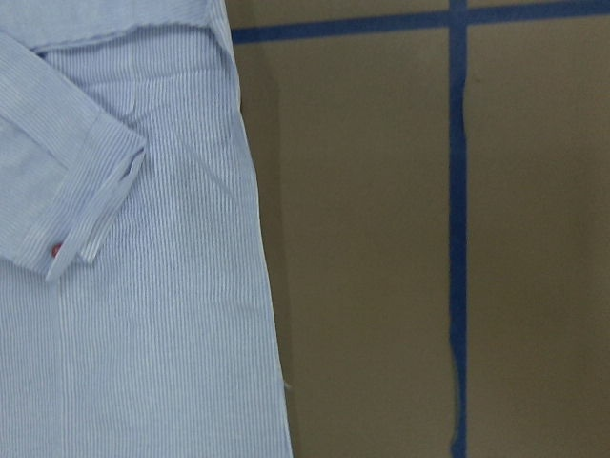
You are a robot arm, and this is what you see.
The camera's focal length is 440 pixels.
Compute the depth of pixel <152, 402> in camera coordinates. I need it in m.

Approximately 0.290 m.

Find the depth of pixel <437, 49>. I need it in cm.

It's roughly 26.0 cm from the lens.

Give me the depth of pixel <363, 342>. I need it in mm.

It's about 269 mm away.

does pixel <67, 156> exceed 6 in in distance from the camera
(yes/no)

yes

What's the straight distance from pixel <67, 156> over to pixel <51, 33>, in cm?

Roughly 8.8 cm.

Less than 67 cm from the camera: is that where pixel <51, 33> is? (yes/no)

yes

